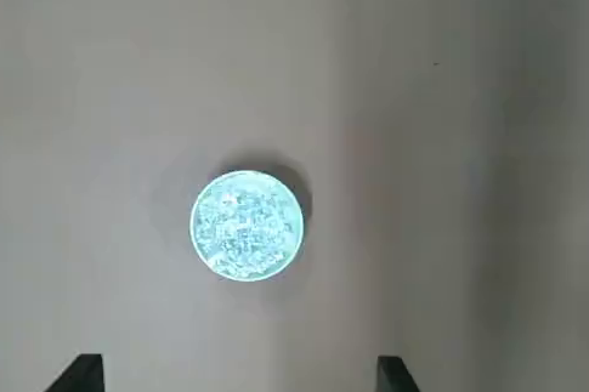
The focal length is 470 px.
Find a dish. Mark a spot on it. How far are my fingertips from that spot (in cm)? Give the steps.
Where the fingertips would meet: at (243, 363), depth ≈ 15.6 cm
Dish: at (248, 225), depth ≈ 58.2 cm
Ahead = object depth - fingertip depth = 58.2 - 15.6 = 42.6 cm
Right of the fingertips ≈ -1.6 cm
Down from the fingertips ≈ -3.3 cm
Straight-line distance = sqrt(ahead^2 + right^2 + down^2) = sqrt(42.6^2 + (-1.6)^2 + (-3.3)^2) = 42.8 cm
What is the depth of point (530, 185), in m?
0.605
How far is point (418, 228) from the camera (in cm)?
61.6
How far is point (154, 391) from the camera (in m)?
0.654
